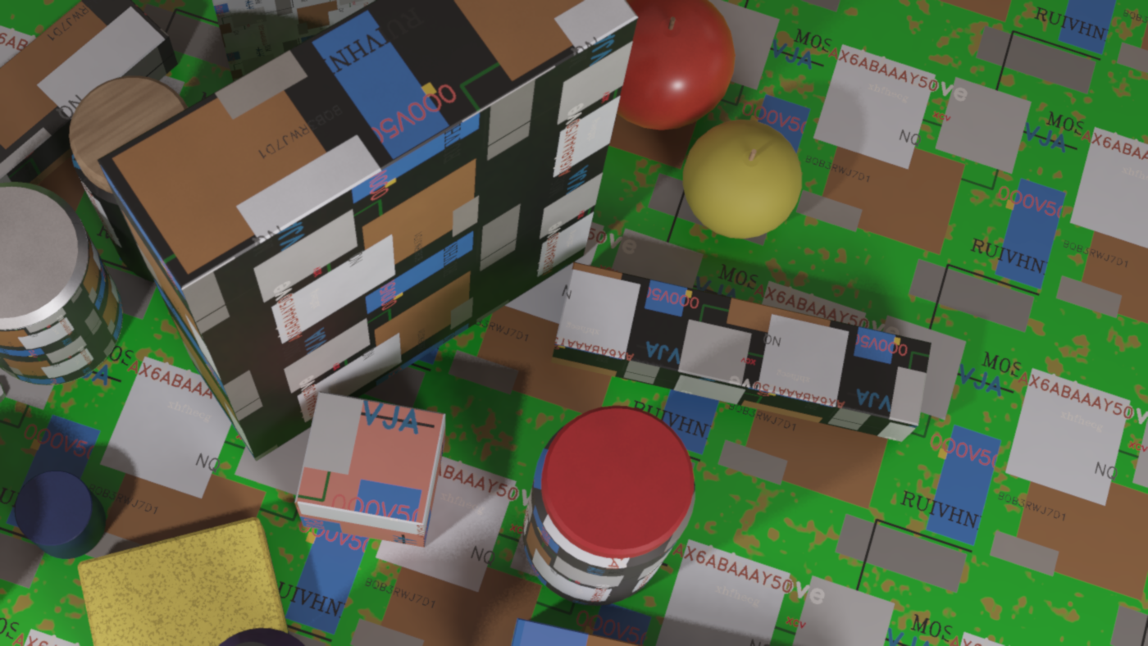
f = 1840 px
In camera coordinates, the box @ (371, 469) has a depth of 90.2 centimeters.
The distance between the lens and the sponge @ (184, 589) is 90.7 centimeters.
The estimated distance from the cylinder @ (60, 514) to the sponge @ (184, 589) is 7.2 centimeters.
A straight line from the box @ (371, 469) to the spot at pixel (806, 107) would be 33.3 centimeters long.
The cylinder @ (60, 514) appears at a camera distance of 90.7 centimeters.
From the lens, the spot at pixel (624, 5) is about 73.0 centimeters away.
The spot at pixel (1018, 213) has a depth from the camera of 103.3 centimeters.
